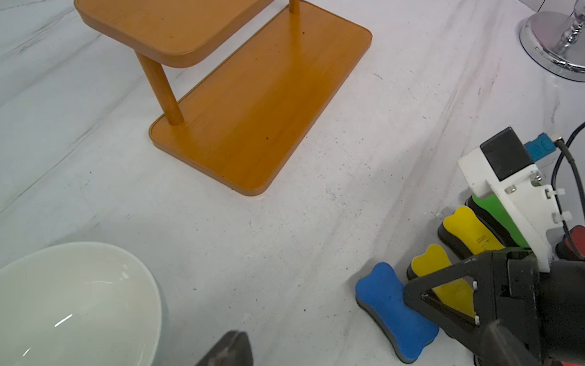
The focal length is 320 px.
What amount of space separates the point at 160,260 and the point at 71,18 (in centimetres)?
33.7

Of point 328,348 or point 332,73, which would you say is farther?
point 332,73

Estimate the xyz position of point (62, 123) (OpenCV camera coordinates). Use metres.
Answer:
(-0.225, -0.059, 0.375)

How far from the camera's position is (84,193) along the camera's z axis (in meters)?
0.338

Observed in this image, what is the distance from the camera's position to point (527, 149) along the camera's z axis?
18.8 cm

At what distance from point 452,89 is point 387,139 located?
0.135 m

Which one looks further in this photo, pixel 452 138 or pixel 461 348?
pixel 452 138

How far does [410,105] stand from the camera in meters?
0.390

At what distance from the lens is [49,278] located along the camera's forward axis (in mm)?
255

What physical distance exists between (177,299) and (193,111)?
0.596ft

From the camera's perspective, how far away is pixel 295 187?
336mm

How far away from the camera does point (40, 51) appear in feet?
1.397

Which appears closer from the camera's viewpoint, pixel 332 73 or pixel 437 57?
pixel 332 73

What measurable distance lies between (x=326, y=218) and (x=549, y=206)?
7.51 inches

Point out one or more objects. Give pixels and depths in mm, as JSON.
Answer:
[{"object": "plain white bowl", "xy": [30, 343], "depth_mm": 279}]

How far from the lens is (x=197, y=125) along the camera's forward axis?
366 millimetres

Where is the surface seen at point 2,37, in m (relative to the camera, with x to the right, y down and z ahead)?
(-0.325, -0.159, 0.435)

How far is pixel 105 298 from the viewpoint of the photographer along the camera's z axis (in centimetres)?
27.3
